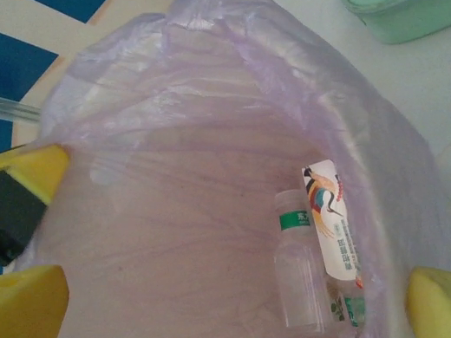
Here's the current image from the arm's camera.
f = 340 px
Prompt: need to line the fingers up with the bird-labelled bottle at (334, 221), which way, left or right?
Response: right

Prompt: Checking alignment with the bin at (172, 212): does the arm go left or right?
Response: left

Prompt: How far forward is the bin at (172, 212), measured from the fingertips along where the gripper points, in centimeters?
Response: 20.5

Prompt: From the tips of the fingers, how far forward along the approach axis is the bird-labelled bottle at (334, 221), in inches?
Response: 8.1

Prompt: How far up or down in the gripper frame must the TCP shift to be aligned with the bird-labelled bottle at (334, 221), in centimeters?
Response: down by 13.3

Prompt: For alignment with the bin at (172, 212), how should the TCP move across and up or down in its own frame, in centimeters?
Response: left by 6.0 / down by 12.3

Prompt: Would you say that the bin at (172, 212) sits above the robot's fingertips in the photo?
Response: yes

